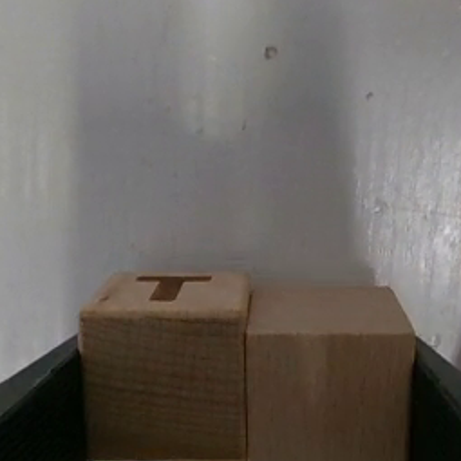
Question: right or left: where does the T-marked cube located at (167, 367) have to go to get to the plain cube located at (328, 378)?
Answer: right

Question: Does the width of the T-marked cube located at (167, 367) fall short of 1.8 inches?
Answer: yes

